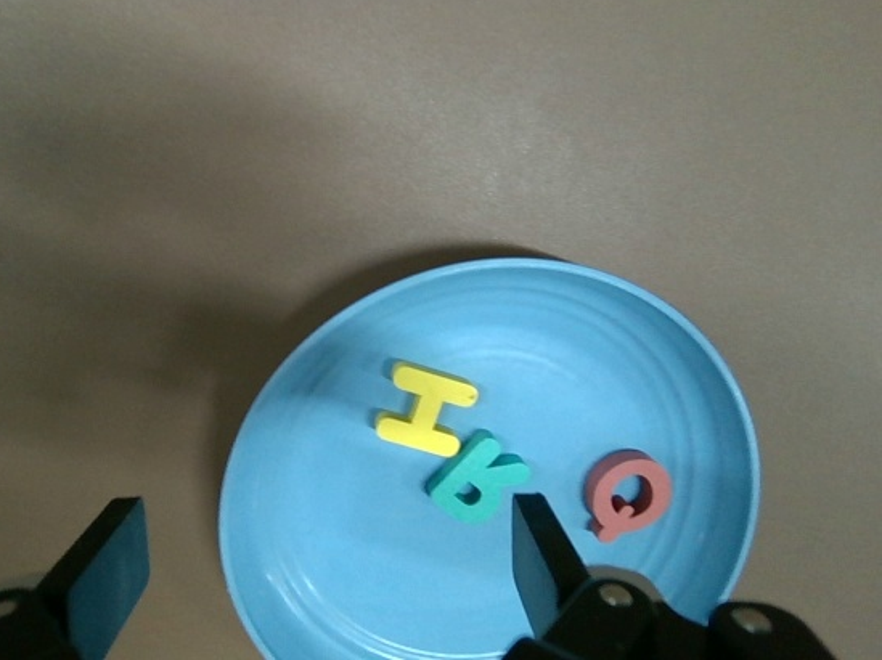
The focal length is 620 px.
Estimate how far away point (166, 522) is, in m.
0.24
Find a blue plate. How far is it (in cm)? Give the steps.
Pixel: (338, 533)
Endpoints: (230, 459), (759, 459)
Size in pixels = 759 − 230 = 529 px
Physical size ≈ 18.8 cm
Depth = focal length × physical size ÷ size in pixels = 620 × 18.8 ÷ 529 = 22.0 cm
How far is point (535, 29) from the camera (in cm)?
21.3
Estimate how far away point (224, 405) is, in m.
0.23
